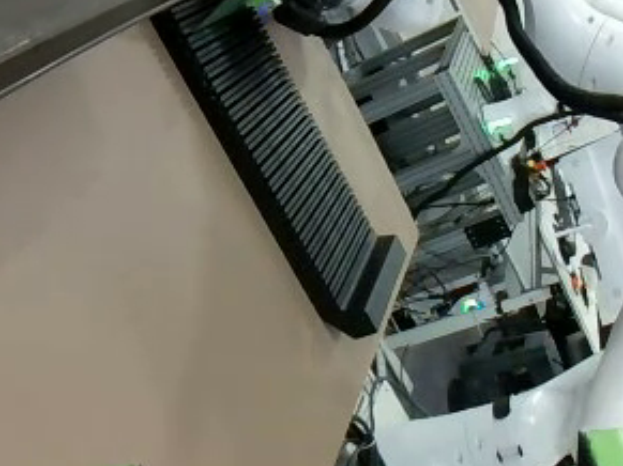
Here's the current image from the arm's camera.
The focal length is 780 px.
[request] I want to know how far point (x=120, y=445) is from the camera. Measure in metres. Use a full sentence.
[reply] Point (x=120, y=445) sits 0.493 metres from the camera.
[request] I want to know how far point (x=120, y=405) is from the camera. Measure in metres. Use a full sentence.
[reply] Point (x=120, y=405) sits 0.508 metres from the camera.
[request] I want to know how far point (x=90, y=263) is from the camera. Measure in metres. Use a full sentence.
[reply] Point (x=90, y=263) sits 0.529 metres from the camera.
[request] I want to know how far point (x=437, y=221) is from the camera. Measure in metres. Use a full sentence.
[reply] Point (x=437, y=221) sits 2.906 metres from the camera.
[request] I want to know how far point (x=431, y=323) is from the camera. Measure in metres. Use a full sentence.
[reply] Point (x=431, y=323) sits 3.136 metres from the camera.
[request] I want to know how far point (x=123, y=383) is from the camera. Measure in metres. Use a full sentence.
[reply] Point (x=123, y=383) sits 0.515 metres from the camera.
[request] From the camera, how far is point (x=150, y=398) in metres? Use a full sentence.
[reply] In this image, the depth of point (x=150, y=398) is roughly 0.535 metres.
